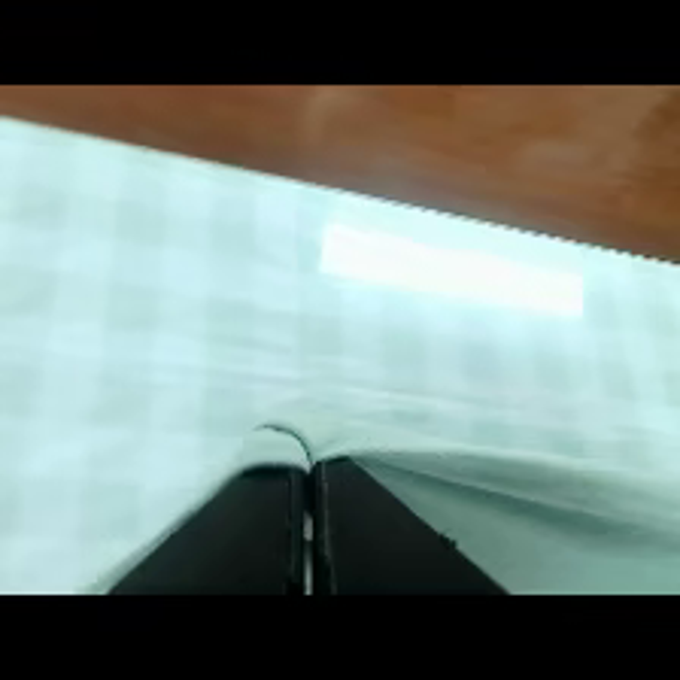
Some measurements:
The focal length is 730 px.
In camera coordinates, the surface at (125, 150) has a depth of sixty centimetres.
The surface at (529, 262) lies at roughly seventy centimetres from the camera.
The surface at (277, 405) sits fifty-five centimetres from the camera.
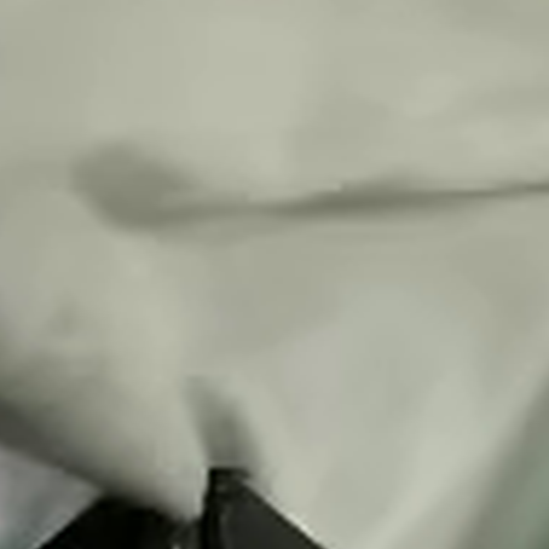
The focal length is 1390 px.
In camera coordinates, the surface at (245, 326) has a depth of nineteen centimetres.
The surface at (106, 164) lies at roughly fifteen centimetres from the camera.
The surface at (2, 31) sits thirteen centimetres from the camera.
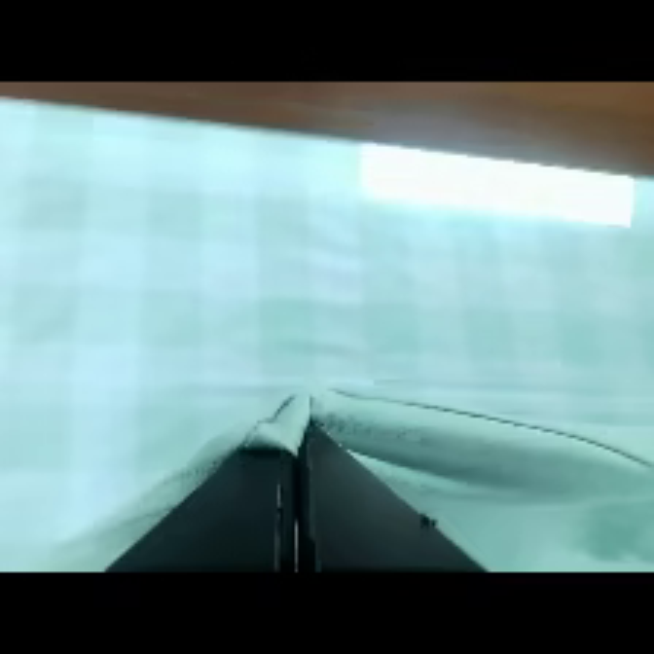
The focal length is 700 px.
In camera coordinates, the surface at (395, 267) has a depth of fifty centimetres.
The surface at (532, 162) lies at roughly fifty-seven centimetres from the camera.
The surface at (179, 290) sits forty-five centimetres from the camera.
